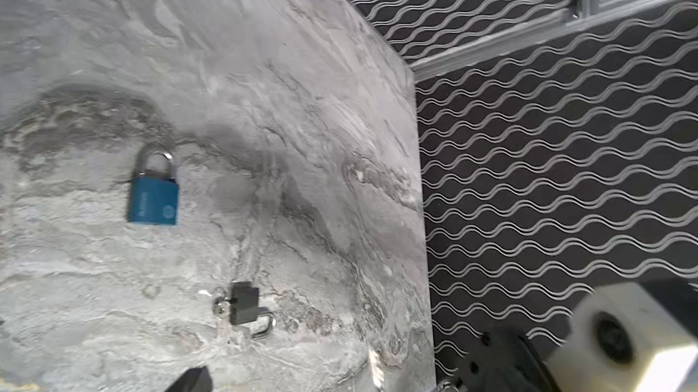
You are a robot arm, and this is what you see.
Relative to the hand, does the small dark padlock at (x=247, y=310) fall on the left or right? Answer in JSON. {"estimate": "left"}
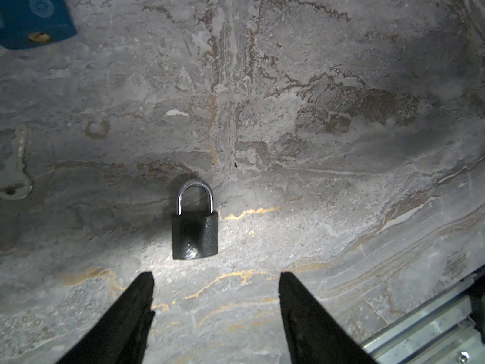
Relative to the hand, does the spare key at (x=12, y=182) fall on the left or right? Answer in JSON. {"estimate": "left"}
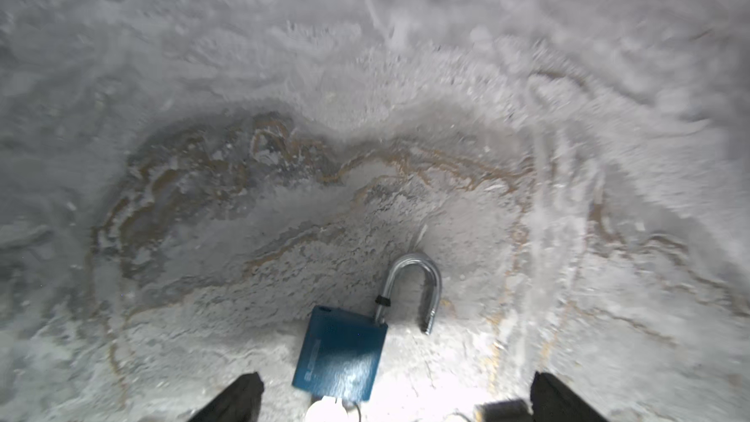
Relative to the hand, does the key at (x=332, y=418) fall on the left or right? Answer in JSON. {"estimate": "left"}
